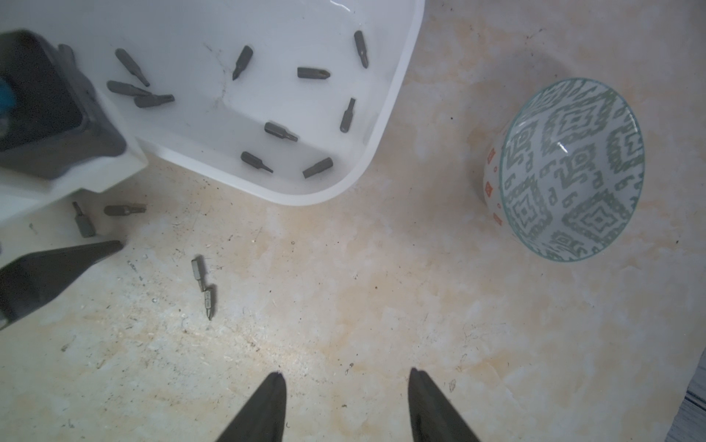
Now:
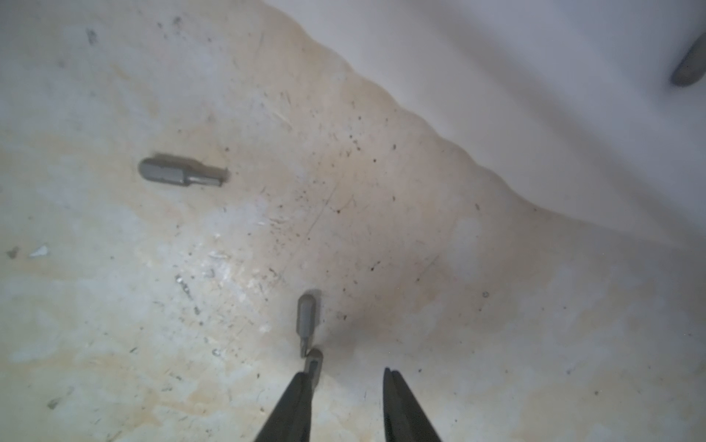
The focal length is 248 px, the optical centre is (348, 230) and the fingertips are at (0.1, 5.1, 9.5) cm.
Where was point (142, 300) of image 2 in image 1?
[111, 277]
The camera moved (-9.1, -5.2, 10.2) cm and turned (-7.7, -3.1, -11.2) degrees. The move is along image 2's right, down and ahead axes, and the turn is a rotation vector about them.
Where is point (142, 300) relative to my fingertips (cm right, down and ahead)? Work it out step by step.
In image 1: (111, 277)
Lens distortion: small
Corrected for the turn = (111, 277) rotated by (7.7, 3.1, 11.2) degrees = (135, 199)
Parallax in y = 199 - 300 = -101 px
Pixels from centre = 199 - 230 = -31 px
Depth = (focal length * move down - pixels from centre * move ahead) / parallax = (248 * (-5.2) - (-31) * 10.2) / (-101) = (-1289.6 - (-316.2)) / (-101) = -973.4 / (-101) = 9.6 cm
Right of the camera: about -8.0 cm
Down from the camera: about 2.5 cm
From the fingertips = (right, down, depth) - fingertips = (-8.0, 2.5, 9.6) - (0.1, 5.1, 9.5) = (-8.1, -2.6, 0.1) cm
Between the fingers? no
